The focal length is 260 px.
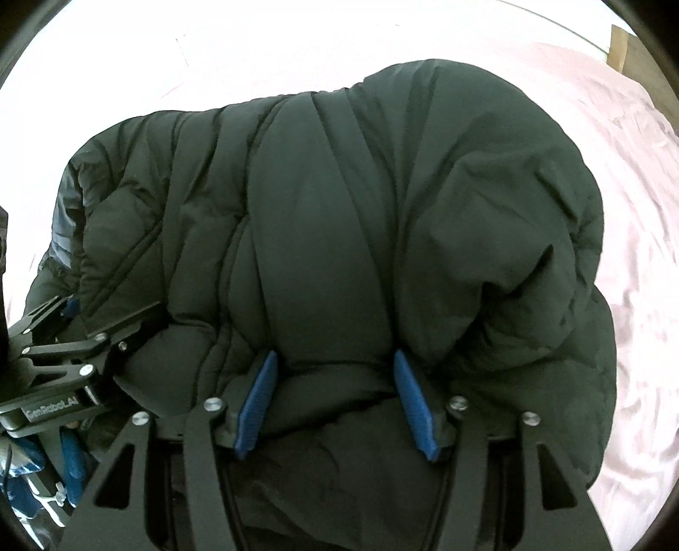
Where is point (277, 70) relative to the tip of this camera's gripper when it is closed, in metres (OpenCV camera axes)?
(-0.110, -0.430, 0.226)

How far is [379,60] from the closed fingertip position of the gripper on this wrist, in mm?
467

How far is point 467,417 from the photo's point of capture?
0.214ft

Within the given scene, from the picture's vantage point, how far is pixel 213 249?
4.50 inches

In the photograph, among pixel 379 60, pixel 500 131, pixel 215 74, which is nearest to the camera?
pixel 500 131

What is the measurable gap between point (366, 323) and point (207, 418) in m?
0.066

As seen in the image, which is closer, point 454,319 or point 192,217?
point 454,319

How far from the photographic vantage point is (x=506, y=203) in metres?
0.067

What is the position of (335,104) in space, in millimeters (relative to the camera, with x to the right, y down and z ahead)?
(-1, -83, 100)

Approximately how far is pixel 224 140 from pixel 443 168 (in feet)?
0.331

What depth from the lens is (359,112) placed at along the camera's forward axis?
0.098 m

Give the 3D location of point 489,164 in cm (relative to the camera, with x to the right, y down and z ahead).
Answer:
(4.9, -3.9, 6.8)

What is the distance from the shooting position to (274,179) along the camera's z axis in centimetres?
9.9

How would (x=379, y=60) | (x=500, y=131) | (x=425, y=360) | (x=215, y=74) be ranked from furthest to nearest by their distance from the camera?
(x=215, y=74)
(x=379, y=60)
(x=425, y=360)
(x=500, y=131)

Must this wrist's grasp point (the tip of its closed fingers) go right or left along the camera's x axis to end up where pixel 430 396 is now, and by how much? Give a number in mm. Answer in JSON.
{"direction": "right", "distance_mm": 29}

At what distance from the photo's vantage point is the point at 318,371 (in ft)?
0.343

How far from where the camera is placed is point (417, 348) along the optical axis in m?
0.096

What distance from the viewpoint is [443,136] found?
0.254 feet

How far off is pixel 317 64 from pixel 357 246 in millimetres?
451

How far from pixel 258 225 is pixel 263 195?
0.042 ft

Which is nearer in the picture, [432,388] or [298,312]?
[432,388]

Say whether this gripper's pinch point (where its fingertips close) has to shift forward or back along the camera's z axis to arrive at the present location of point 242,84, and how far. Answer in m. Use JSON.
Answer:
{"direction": "forward", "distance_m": 0.219}

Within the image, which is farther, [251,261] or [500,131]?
[251,261]

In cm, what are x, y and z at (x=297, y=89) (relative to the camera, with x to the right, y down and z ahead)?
(-5.5, -27.7, 29.4)

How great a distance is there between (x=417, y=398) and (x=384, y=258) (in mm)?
52

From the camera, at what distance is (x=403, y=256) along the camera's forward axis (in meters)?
0.092

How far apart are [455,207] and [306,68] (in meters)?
0.448
